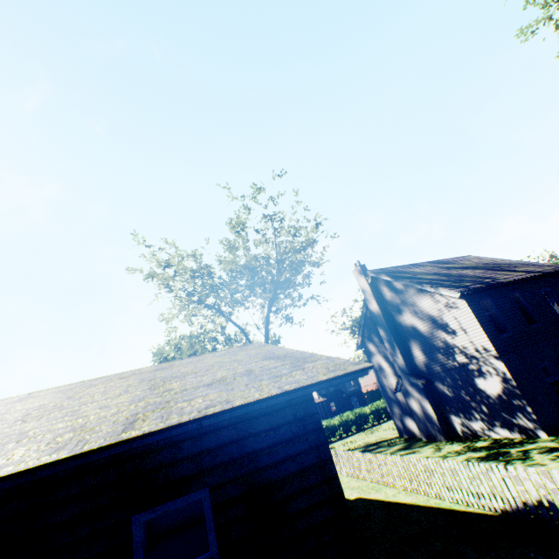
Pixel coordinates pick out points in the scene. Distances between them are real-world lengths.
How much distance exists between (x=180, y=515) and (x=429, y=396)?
14.7m

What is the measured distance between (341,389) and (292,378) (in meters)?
58.5

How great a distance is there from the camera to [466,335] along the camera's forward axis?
579 inches

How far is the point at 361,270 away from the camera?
69.5ft

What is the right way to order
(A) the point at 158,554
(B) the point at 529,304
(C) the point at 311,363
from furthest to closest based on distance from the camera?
(B) the point at 529,304 > (A) the point at 158,554 > (C) the point at 311,363

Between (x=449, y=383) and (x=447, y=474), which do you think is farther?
(x=449, y=383)

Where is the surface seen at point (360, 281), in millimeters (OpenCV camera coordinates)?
(6197, 167, 21438)

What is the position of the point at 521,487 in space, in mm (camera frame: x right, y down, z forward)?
(6165, 5299, 7109)

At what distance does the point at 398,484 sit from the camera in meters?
11.5

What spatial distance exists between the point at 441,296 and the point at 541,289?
21.5 ft

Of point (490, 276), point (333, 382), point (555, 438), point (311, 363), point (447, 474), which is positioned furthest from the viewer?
point (490, 276)

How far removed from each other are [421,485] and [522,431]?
6.47 meters

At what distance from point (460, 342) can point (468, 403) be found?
3.35 m

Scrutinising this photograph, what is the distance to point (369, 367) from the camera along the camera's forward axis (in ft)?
14.5

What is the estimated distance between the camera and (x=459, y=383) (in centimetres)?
1545

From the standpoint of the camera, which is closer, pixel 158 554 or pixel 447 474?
pixel 447 474

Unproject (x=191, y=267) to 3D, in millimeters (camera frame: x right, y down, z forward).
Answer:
(-7680, -1032, 24453)

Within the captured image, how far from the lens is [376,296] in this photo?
20.4 metres

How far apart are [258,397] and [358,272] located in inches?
746

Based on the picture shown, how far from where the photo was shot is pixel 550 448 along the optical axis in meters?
10.8

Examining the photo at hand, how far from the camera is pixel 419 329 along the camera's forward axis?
17.5 m

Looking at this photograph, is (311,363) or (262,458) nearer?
(262,458)

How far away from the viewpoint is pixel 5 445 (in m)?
3.70
